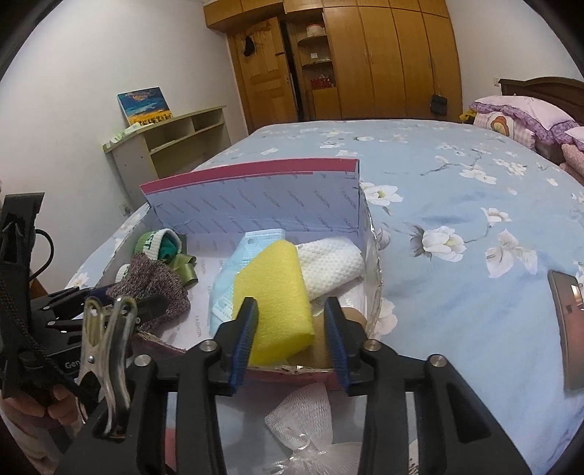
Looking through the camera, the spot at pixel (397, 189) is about 0.314 m away.
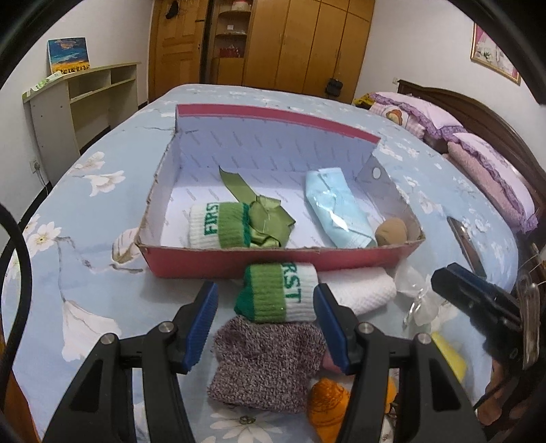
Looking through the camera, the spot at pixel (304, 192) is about 0.263 m away.
